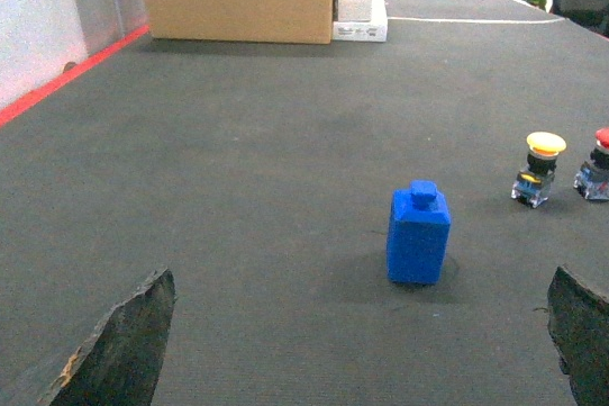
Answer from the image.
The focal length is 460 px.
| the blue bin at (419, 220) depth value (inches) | 14.6 |
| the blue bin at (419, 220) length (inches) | 3.7 |
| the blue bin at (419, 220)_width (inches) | 1.9 |
